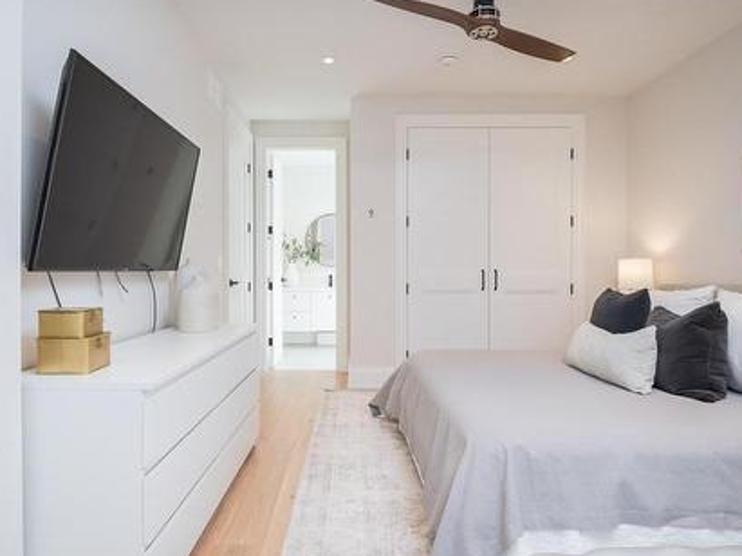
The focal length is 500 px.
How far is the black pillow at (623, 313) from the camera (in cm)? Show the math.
Edge pixels: (591, 310), (651, 310)
True size ≈ 26.7 cm
Size in pixels = 651 - 591 = 60 px
Depth = focal length × true size / size in pixels = 500 × 26.7 / 60 = 222.5 cm
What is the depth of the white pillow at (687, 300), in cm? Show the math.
Edge pixels: (651, 303), (715, 299)
True size ≈ 31.6 cm
Size in pixels = √((715 - 651)² + (303 - 299)²) = 64 px
Depth = focal length × true size / size in pixels = 500 × 31.6 / 64 = 246.9 cm
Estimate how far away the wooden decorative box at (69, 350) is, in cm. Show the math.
Edge pixels: (37, 358), (111, 351)
True size ≈ 21.3 cm
Size in pixels = √((111 - 37)² + (358 - 351)²) = 74 px
Depth = focal length × true size / size in pixels = 500 × 21.3 / 74 = 143.9 cm
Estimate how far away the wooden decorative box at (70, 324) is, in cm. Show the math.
Edge pixels: (37, 323), (103, 322)
True size ≈ 19.3 cm
Size in pixels = √((103 - 37)² + (323 - 322)²) = 66 px
Depth = focal length × true size / size in pixels = 500 × 19.3 / 66 = 146.2 cm
